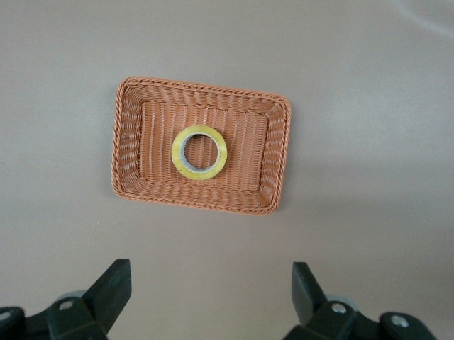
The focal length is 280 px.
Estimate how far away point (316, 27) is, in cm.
58.1
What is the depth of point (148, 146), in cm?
60.3
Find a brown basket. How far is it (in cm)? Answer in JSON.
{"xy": [154, 108], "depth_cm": 59.3}
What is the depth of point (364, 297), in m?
0.657
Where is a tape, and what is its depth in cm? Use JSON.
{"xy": [193, 173], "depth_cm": 56.1}
